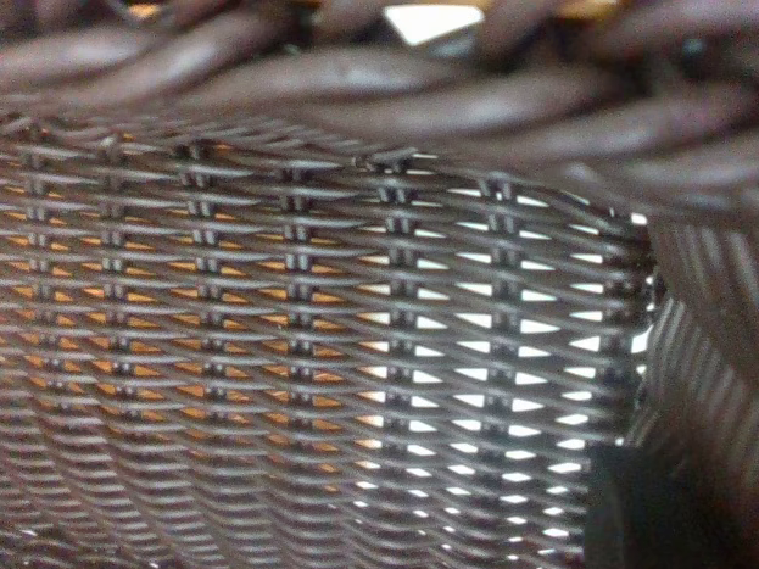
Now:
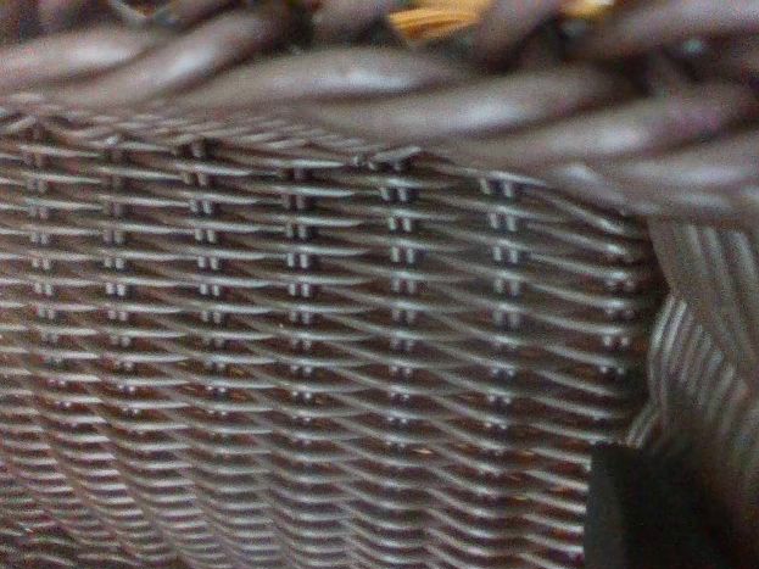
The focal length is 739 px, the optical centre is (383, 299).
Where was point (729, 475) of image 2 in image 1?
on the gripper
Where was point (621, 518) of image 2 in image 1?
on the gripper
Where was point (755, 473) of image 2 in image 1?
on the gripper
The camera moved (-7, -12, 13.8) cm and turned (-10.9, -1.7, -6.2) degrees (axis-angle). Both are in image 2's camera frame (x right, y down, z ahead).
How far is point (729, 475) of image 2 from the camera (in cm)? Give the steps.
Match in image 1: it moves with the camera, so can't triangulate
Depth by eye ≈ 11.7 cm
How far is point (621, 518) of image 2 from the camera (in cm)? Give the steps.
Match in image 1: it moves with the camera, so can't triangulate
Depth by eye ≈ 10.0 cm
